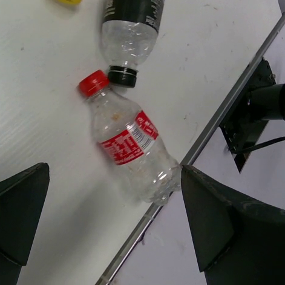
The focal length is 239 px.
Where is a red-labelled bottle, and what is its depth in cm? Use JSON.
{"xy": [130, 143], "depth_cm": 23.5}
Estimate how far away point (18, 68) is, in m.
0.22
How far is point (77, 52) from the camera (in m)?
0.26
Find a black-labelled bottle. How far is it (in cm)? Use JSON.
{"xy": [133, 24], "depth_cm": 22.8}
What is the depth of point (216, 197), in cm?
9.1
